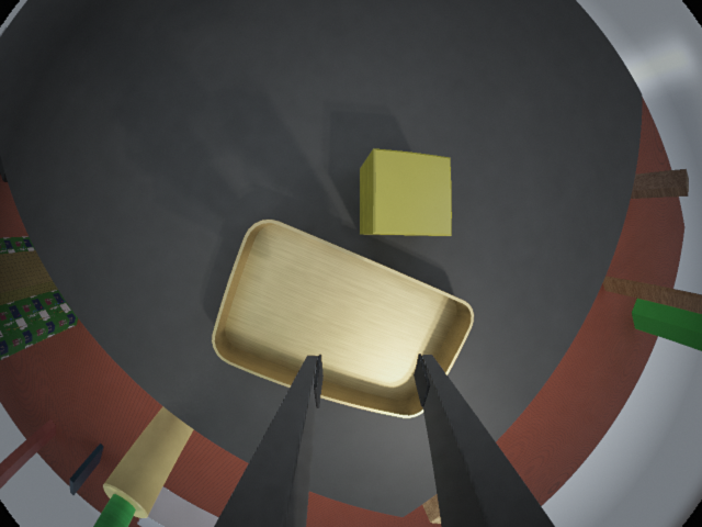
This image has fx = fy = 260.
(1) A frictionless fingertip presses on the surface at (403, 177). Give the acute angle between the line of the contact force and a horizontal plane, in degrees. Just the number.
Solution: 90
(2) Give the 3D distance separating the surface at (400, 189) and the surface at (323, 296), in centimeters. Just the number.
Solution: 10.1
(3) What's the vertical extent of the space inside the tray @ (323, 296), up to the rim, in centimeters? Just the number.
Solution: 2.5
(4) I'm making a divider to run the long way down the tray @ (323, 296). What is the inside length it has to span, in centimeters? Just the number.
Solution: 18.1
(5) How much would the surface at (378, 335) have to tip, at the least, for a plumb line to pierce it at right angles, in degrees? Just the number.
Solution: 0
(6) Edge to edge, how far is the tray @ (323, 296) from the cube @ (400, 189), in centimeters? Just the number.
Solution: 1.5
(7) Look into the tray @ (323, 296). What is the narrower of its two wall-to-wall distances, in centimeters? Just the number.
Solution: 10.7
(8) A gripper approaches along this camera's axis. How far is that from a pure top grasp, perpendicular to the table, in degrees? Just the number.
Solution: 9
